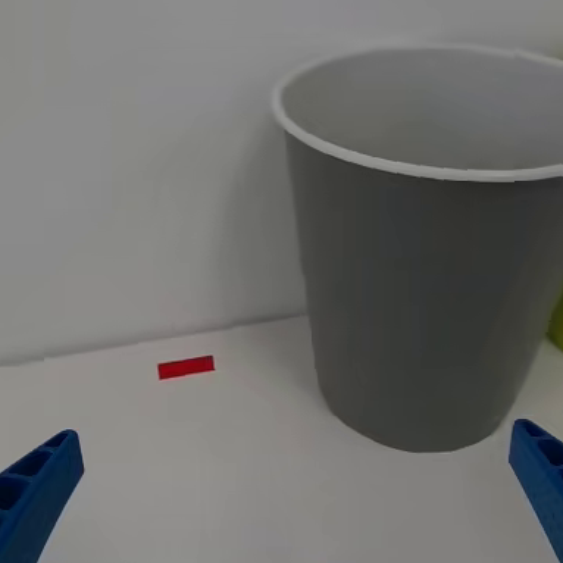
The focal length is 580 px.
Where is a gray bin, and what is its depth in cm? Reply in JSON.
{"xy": [443, 275], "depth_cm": 30.0}
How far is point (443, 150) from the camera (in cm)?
44.7
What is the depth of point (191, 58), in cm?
38.6
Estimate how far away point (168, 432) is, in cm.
42.8
